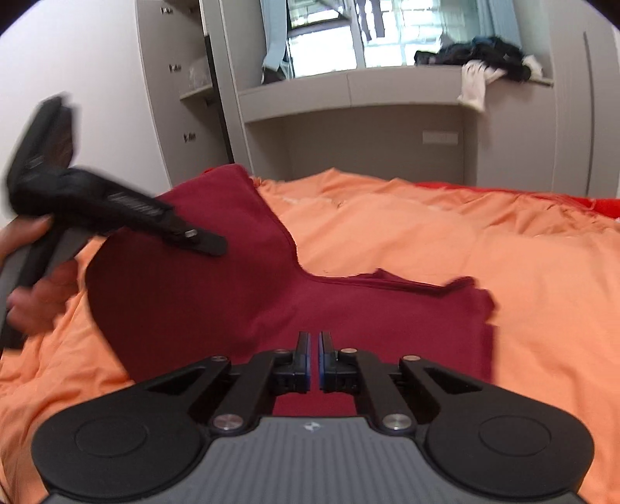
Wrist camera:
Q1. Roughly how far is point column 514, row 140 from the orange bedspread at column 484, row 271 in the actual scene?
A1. ~131.7 centimeters

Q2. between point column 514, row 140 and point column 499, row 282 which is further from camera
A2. Farther: point column 514, row 140

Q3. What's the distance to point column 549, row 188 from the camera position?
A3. It's 115.8 centimeters away.

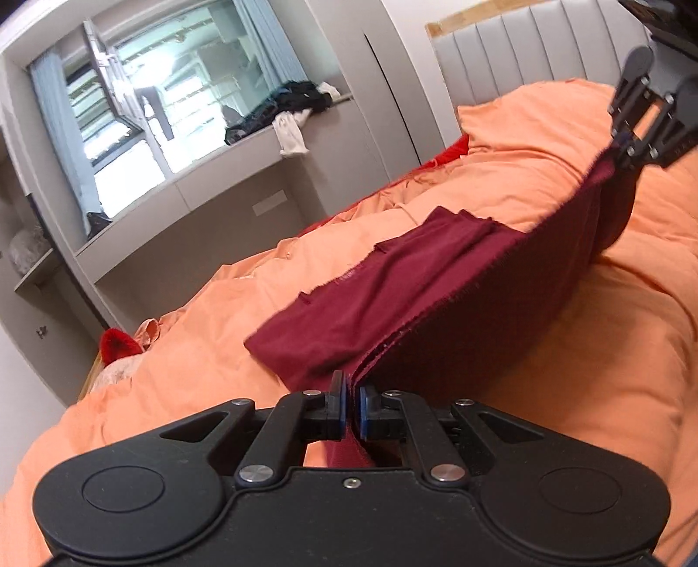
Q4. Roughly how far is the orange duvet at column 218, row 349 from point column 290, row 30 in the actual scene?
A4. ~228.6 centimeters

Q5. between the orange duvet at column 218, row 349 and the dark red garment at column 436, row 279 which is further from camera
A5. Farther: the orange duvet

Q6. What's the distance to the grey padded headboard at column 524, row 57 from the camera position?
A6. It's 95.5 centimeters away.

